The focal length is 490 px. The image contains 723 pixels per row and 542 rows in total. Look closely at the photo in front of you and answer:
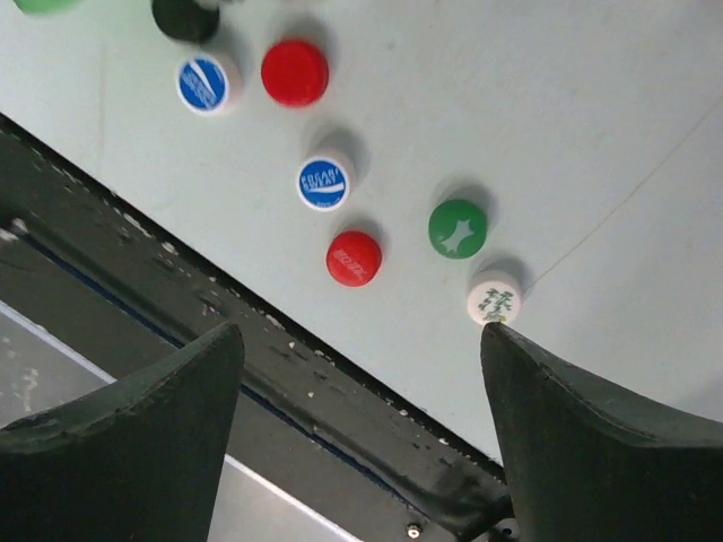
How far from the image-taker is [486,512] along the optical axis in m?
0.331

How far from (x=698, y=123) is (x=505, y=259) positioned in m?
0.106

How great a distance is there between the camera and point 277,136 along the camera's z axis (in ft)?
0.836

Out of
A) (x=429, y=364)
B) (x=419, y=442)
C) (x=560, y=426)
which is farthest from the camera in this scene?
(x=419, y=442)

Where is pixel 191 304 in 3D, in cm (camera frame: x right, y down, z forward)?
(-10.7, 2.1, 30.7)

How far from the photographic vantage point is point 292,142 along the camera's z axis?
0.837 feet

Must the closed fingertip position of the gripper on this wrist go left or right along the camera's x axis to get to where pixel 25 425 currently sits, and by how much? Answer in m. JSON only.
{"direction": "left", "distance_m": 0.052}

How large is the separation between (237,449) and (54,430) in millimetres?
299

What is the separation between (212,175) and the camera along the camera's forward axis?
0.887 feet

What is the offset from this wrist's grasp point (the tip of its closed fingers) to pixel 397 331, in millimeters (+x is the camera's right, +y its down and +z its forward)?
(22, 18, 141)

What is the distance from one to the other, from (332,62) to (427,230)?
0.097 meters

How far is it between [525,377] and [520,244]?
16.3 centimetres

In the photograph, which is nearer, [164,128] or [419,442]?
[164,128]

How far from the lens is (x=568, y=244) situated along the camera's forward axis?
0.822ft

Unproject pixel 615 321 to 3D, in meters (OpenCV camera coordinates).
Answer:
(0.138, 0.027, 0.263)

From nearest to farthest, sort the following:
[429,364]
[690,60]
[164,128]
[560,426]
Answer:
1. [560,426]
2. [690,60]
3. [164,128]
4. [429,364]

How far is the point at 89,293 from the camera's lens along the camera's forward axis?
0.314 m

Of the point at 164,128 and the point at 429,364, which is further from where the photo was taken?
the point at 429,364

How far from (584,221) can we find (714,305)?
83 mm

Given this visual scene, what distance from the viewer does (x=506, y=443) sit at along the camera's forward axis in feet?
0.394

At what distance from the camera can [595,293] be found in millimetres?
259

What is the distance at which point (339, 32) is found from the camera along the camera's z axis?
22.9 centimetres

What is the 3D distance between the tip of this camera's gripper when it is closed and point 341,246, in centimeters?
11.9

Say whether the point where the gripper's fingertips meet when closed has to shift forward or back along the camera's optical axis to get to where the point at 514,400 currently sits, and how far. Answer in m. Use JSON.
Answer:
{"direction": "back", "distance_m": 0.036}

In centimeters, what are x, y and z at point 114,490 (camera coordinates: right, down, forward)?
(-3.8, 3.4, 7.5)

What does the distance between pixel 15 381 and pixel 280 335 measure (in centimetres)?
22.3

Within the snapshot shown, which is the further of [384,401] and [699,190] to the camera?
[384,401]
